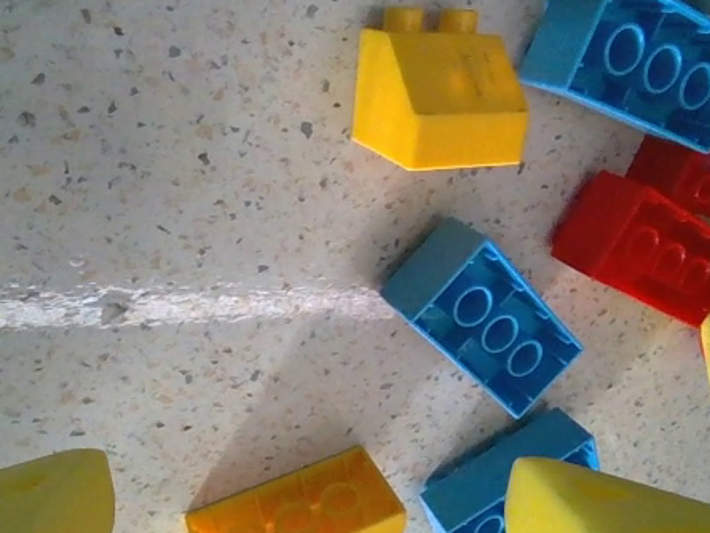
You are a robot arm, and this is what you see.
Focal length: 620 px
closer one (the yellow sloped lego at (436, 99), the orange lego at (295, 529)): The yellow sloped lego.
closer one (pixel (227, 104), pixel (626, 82)): Pixel (227, 104).
closer one (pixel (125, 272), pixel (592, 307)): Pixel (125, 272).
